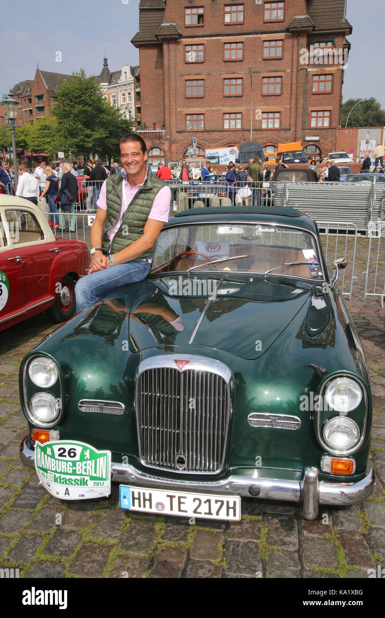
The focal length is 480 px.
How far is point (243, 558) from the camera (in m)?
2.543
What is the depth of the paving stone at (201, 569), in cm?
245.7
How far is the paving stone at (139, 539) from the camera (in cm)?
270.7
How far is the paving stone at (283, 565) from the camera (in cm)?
249.6
